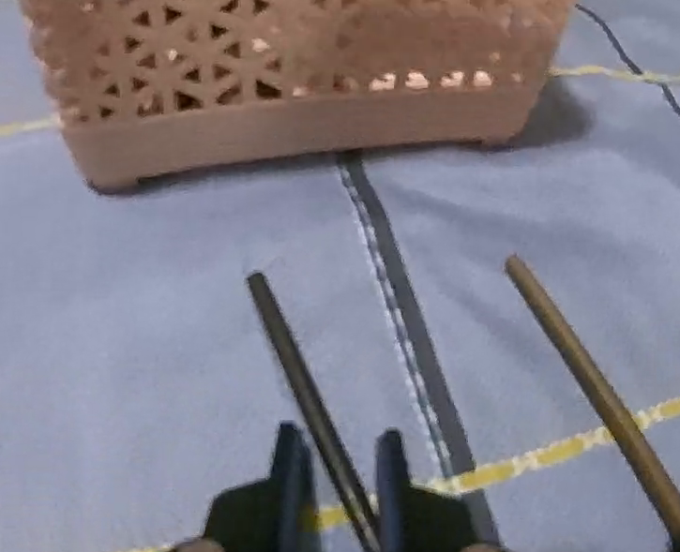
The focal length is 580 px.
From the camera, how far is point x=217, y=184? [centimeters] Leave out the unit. 17.3
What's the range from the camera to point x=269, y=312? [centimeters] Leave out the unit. 14.7
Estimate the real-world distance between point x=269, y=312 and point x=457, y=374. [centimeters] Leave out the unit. 5.0
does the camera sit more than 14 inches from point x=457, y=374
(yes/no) no
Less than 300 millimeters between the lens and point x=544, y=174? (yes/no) yes
